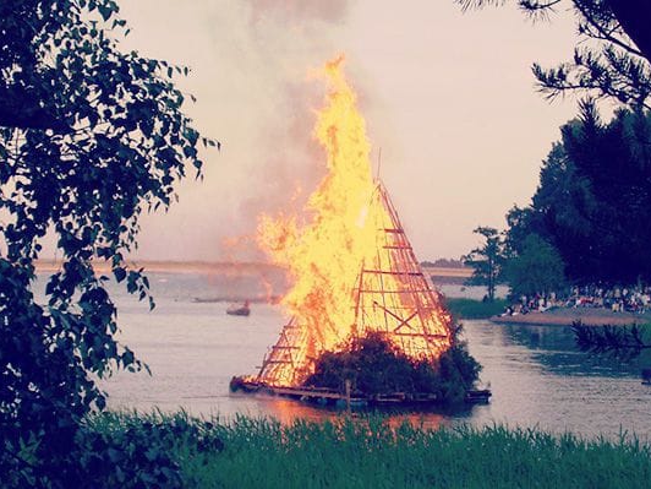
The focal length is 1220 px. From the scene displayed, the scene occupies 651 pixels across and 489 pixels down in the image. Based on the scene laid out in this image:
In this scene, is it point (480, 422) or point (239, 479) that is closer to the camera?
point (239, 479)

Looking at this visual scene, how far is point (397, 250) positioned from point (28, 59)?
32.0 metres

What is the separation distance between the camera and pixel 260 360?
65.2 meters

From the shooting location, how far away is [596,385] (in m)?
49.0

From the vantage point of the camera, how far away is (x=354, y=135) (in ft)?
125

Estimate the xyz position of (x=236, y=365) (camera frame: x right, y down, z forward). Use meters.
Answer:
(-4.40, 6.01, 60.73)

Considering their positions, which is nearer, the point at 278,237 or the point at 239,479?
the point at 239,479

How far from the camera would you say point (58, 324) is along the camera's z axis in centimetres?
838

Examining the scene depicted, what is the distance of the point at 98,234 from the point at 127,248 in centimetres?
29

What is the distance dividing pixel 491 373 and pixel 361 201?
18339 mm

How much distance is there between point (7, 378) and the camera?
27.8 feet

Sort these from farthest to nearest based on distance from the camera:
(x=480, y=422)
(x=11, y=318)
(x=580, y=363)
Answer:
(x=580, y=363), (x=480, y=422), (x=11, y=318)

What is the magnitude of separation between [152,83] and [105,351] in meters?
2.00

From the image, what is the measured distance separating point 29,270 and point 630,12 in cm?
548

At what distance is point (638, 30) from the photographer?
5.27 m

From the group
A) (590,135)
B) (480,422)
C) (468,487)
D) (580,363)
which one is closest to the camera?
(590,135)

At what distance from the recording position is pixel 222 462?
1570 cm

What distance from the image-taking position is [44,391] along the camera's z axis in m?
8.47

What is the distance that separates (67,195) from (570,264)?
4321 mm

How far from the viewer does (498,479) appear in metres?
15.5

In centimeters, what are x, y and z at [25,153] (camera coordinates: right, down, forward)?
(-227, -68, 926)

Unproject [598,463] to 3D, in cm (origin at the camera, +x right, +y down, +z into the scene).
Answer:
(358, 287, 1602)

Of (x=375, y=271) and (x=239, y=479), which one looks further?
(x=375, y=271)
